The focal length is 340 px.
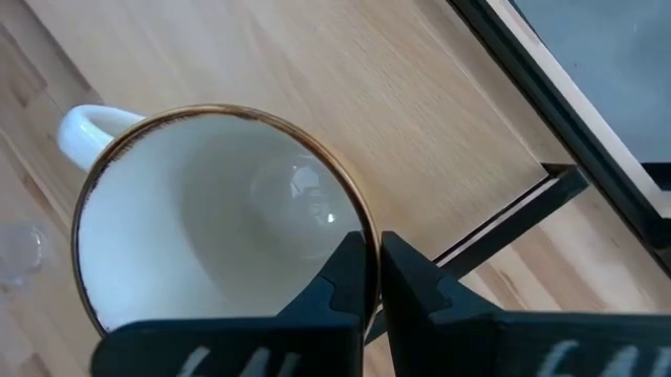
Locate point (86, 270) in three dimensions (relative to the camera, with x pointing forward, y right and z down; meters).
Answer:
(0.113, -0.085, 0.028)

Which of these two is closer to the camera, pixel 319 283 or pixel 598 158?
pixel 319 283

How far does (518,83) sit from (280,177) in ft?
0.95

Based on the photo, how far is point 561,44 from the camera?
3.689 feet

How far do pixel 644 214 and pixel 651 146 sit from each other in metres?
1.09

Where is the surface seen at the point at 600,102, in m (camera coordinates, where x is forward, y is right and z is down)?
(1.117, 0.860, -0.287)

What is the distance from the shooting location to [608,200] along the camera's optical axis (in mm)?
329

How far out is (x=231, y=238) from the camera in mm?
143

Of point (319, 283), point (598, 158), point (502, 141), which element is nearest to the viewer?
point (319, 283)

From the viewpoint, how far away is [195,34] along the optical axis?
0.22 metres

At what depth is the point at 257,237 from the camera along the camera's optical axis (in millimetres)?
146

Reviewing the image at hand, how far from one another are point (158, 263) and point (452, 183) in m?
0.16

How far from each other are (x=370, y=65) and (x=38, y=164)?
435 mm

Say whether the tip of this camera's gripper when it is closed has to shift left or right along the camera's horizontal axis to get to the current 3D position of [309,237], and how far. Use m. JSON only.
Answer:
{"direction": "left", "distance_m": 0.024}

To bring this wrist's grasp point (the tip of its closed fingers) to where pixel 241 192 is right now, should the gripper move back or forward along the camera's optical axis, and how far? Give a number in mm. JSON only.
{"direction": "forward", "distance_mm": 33}

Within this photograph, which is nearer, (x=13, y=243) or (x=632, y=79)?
(x=13, y=243)

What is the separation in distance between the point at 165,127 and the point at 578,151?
0.36 m

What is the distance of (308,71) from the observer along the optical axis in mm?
213

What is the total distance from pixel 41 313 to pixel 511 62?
1.993 ft

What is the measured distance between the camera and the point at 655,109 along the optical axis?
109.9cm

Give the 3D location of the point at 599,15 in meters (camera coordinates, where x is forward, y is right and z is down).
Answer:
(1.106, 0.848, -0.570)

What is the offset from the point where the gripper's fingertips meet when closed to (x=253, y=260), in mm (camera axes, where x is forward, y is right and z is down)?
(35, -48, 12)

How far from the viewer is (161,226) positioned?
12.9 centimetres

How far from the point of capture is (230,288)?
0.451ft

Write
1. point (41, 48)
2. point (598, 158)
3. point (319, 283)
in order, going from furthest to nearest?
point (41, 48)
point (598, 158)
point (319, 283)

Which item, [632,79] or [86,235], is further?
[632,79]

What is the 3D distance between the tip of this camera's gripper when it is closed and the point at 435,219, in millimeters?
107
